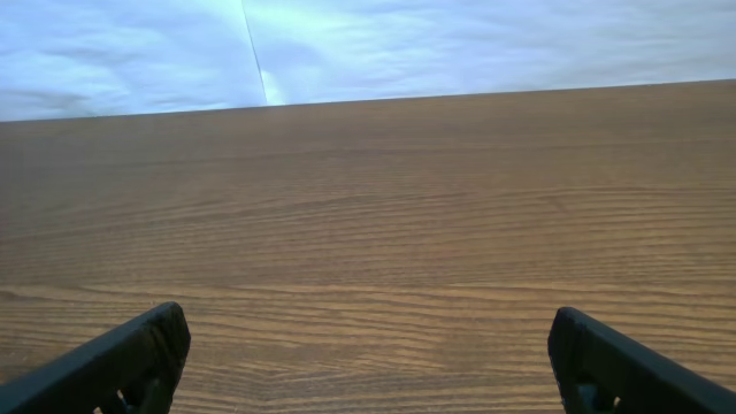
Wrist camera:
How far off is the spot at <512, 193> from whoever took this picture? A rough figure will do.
38 cm

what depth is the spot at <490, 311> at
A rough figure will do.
27 cm

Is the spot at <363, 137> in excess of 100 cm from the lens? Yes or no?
no

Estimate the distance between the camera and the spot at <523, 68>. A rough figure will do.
54 cm

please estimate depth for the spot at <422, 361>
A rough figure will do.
25 cm

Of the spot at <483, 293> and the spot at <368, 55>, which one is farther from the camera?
the spot at <368, 55>

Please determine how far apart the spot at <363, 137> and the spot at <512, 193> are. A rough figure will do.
21 cm

